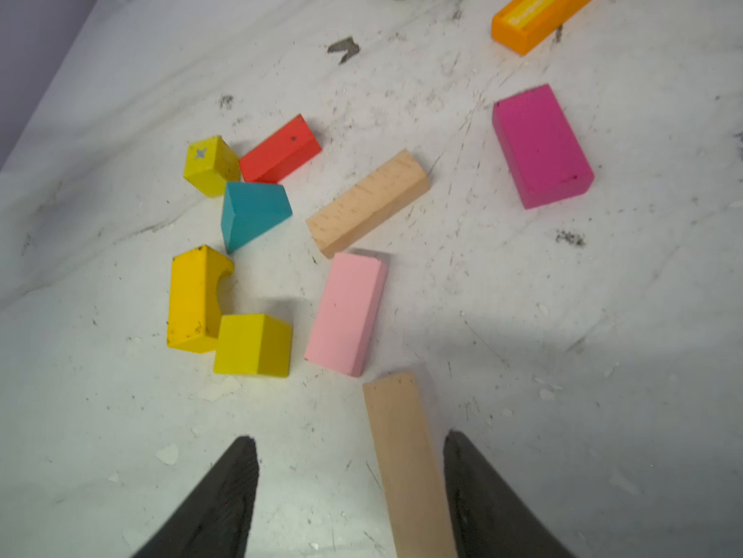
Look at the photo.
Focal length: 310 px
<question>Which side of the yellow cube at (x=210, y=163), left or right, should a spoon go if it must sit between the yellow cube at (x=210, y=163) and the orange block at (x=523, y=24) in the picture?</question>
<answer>Right</answer>
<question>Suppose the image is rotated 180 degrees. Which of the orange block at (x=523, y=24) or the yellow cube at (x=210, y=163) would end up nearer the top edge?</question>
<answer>The yellow cube</answer>
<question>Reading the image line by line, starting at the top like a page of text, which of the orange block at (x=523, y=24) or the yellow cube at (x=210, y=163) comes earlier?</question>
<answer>The orange block</answer>
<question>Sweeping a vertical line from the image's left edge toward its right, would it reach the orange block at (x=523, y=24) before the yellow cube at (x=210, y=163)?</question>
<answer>No</answer>
